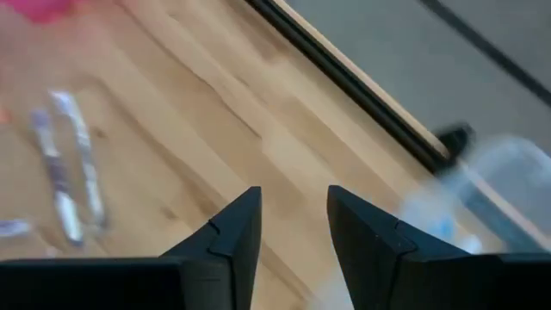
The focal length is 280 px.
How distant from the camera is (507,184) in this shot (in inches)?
14.10

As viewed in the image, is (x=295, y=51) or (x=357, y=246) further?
(x=295, y=51)

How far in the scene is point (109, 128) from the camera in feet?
1.20

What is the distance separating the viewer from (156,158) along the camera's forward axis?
1.180 feet

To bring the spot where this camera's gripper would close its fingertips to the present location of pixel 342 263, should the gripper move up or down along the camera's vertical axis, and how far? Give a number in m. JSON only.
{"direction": "down", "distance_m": 0.018}

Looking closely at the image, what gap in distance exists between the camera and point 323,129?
373 mm

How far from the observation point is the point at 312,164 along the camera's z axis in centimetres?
36.3

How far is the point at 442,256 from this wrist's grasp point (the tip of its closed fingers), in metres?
0.06

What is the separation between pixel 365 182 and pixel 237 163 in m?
0.17

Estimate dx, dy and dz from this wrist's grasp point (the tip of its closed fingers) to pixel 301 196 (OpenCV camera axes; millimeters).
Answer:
(25, 37, 245)

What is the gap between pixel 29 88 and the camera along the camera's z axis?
37.5 centimetres

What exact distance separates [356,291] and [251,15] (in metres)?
0.41

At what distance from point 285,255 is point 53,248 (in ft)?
0.92

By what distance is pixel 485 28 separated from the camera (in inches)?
55.66

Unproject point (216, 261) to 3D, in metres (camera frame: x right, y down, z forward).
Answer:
(-0.011, 0.021, 0.054)

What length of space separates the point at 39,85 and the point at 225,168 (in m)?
0.28

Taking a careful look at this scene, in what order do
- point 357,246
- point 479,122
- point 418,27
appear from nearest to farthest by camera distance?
point 357,246 < point 479,122 < point 418,27

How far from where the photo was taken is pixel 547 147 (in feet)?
4.21

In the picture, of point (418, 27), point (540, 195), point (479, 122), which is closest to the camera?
point (540, 195)

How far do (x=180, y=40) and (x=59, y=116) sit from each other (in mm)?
190

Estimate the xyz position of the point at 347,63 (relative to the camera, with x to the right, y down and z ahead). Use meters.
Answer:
(0.101, -0.122, 0.383)

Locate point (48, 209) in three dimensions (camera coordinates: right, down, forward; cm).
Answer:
(-27.8, 7.1, 34.2)

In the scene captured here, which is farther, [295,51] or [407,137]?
[295,51]

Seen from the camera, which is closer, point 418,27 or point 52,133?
point 52,133

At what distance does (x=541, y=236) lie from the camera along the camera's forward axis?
345 mm

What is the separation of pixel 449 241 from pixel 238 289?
1.205ft

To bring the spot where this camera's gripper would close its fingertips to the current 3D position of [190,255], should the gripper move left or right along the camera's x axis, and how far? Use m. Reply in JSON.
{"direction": "left", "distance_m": 0.028}
